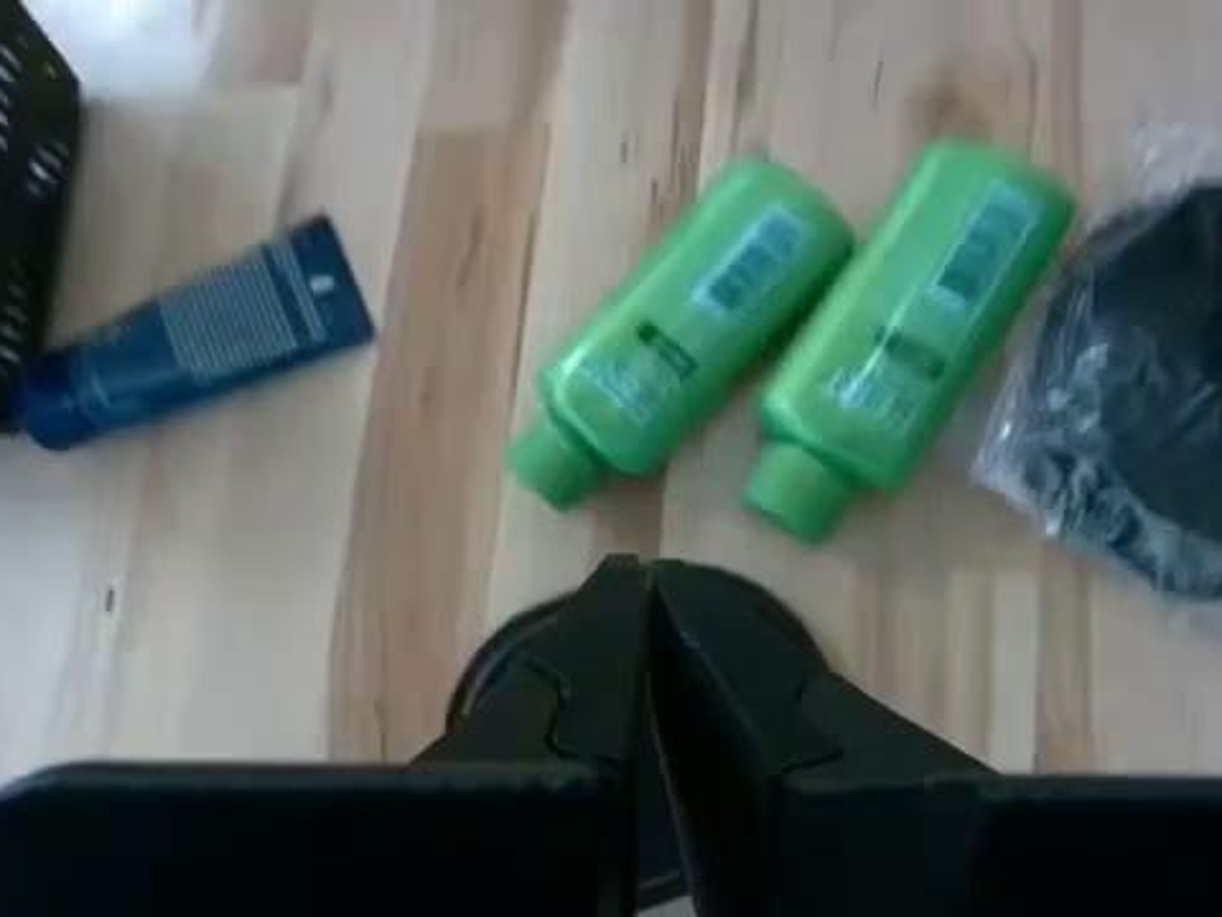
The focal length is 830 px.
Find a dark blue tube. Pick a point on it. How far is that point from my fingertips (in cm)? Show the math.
Where the fingertips would meet: pixel (639, 610), depth ≈ 11.0 cm
Dark blue tube: pixel (202, 332), depth ≈ 24.0 cm
Ahead = object depth - fingertip depth = 24.0 - 11.0 = 13.0 cm
Right of the fingertips ≈ -11.5 cm
Down from the fingertips ≈ -5.8 cm
Straight-line distance = √(ahead² + right² + down²) = √(13.0² + (-11.5)² + (-5.8)²) = 18.3 cm
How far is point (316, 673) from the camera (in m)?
0.229
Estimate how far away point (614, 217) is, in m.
0.236
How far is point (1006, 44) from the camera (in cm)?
22.0
